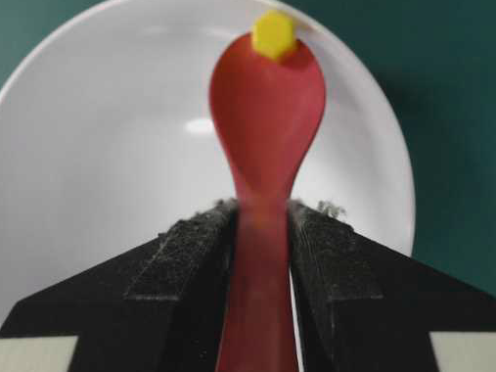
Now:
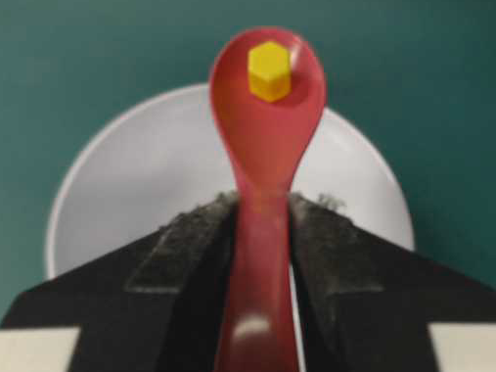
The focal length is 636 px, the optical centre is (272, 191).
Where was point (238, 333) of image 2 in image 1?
moved
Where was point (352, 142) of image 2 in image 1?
[350, 73]
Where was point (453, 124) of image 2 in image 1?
out of view
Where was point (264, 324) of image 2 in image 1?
moved
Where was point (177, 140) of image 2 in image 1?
[127, 56]
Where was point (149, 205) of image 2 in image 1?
[103, 134]
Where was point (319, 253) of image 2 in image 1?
on the gripper
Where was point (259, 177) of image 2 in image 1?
moved
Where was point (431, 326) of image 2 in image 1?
on the gripper
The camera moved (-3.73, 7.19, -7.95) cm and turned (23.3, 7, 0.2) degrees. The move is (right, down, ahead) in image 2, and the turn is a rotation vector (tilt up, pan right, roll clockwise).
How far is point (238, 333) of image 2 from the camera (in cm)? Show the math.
Match in image 1: it moved, so can't triangulate
Estimated depth ≈ 12.5 cm
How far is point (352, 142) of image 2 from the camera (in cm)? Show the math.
Match in image 1: (350, 73)
Lens distortion: small
Corrected for the turn = (350, 73) rotated by (-23.3, -7, -0.2) degrees = (271, 335)
Shift in y = 335 - 142 = 193 px
Pixels from centre = 335 - 191 = 144 px
Depth = (focal length * move down - pixels from centre * move ahead) / shift = (636 * 7.19 - 144 * (-7.95)) / 193 = (4572.84 - (-1144.8)) / 193 = 5717.64 / 193 = 29.6 cm
